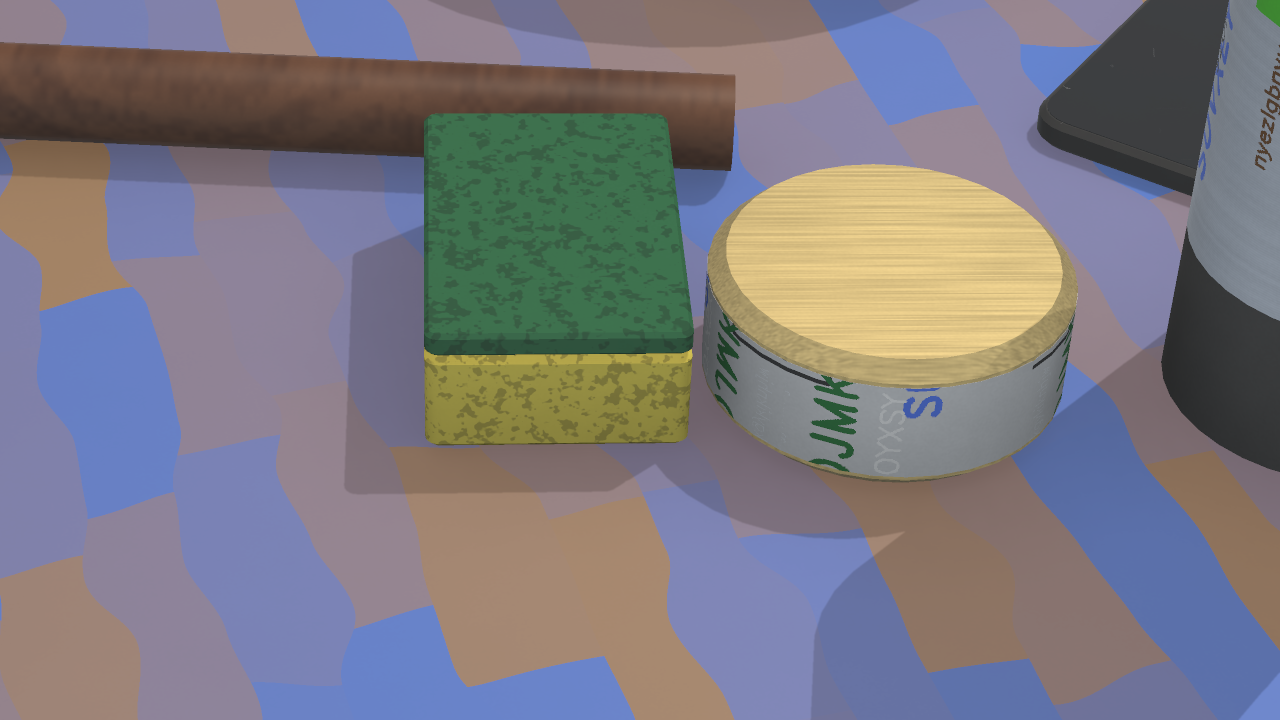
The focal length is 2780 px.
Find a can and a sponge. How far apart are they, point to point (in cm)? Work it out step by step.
Can: pixel (887, 322), depth ≈ 61.5 cm
Sponge: pixel (554, 281), depth ≈ 62.7 cm
Gap across the image ≈ 7.5 cm
Depth gap = 62.7 − 61.5 = 1.2 cm
Straight-line distance = √(gap across the image² + depth gap²) = √(7.5² + 1.2²) = 7.6 cm
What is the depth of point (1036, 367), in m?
0.617
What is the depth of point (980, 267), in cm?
63.3
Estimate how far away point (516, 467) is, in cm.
62.5
